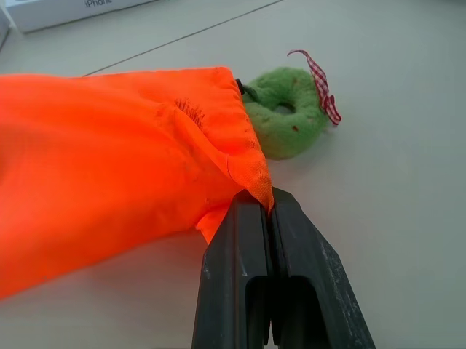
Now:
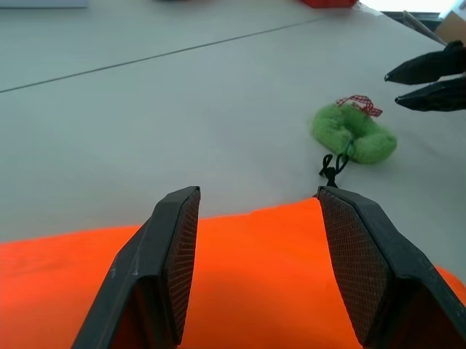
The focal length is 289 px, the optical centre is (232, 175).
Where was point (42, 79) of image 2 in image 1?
[137, 53]
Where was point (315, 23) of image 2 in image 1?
out of view
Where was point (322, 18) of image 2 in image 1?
out of view
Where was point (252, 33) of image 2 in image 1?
out of view
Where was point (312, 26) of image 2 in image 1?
out of view
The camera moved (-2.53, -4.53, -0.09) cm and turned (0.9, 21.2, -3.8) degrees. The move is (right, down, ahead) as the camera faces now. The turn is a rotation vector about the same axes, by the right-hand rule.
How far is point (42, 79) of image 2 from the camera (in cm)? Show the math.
Match in image 1: (137, 53)
Lens distortion: small
Without the rotation = (137, 53) rotated by (-0.9, -21.2, 3.8) degrees = (7, 21)
Disparity in y = 21 − 79 = -58 px
Pixels from centre = 21 − 175 = -154 px
Depth = (focal length × move down − pixels from centre × move ahead) / disparity = (289 × (-4.53) − (-154) × (-0.09)) / (-58) = (-1309.17 − 13.86) / (-58) = -1323.03 / (-58) = 22.8 cm
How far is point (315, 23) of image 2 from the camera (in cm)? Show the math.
Match in image 1: out of view, so can't triangulate
Estimated depth ≈ 47.7 cm
